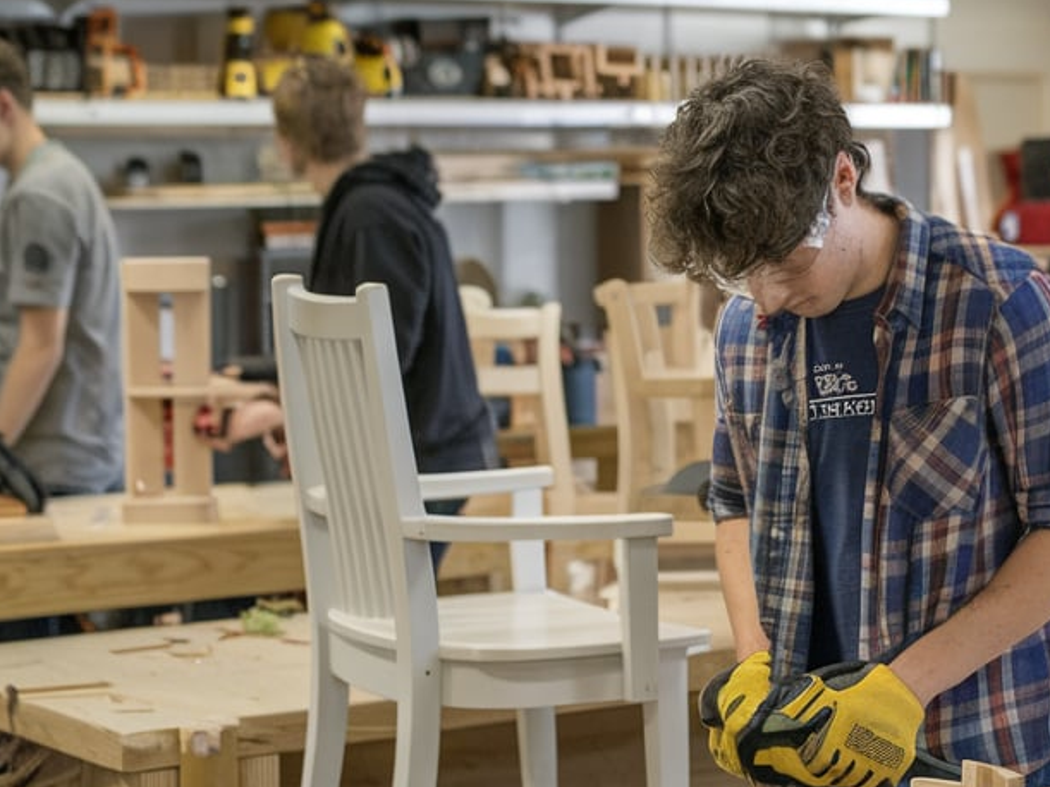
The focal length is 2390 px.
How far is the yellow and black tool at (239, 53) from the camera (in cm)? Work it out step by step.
Edge pixels: (239, 8), (239, 100)
Real span across the view ≈ 30.6 cm
Apparent span = 100 − 8 = 92 px
Distance = focal length × real span ÷ apparent span = 2390 × 30.6 ÷ 92 = 794.9 cm
